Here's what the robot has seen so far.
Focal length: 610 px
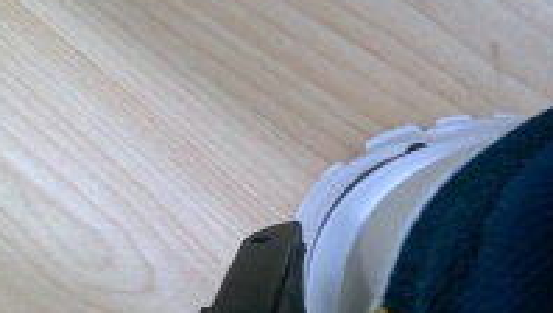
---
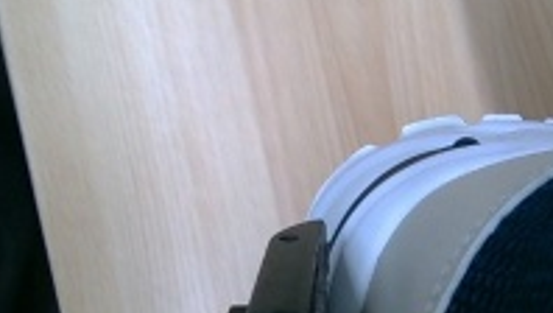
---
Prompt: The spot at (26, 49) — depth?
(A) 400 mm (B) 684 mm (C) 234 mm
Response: C

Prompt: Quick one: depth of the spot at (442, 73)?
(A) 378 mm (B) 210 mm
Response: B

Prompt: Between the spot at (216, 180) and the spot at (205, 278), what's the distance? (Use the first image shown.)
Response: 26 mm

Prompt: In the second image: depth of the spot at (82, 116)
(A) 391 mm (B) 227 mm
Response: B

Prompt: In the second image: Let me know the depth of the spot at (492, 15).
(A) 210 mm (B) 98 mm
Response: A

